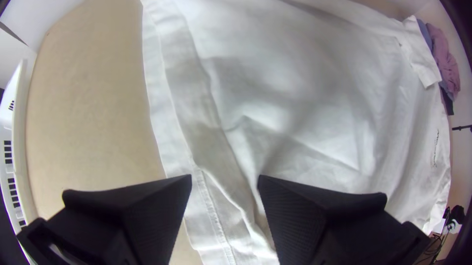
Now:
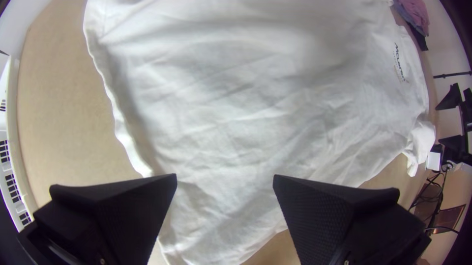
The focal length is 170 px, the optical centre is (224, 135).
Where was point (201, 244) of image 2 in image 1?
out of view
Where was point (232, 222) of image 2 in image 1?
out of view
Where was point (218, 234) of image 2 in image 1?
out of view
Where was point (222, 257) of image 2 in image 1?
out of view
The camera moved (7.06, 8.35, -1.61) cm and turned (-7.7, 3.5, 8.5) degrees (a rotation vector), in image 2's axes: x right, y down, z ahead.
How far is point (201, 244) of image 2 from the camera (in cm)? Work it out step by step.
Same point in image 1: out of view, so can't triangulate
Depth: about 15.9 cm
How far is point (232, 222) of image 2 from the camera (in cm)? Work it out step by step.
Same point in image 1: out of view, so can't triangulate
Depth: about 16.0 cm
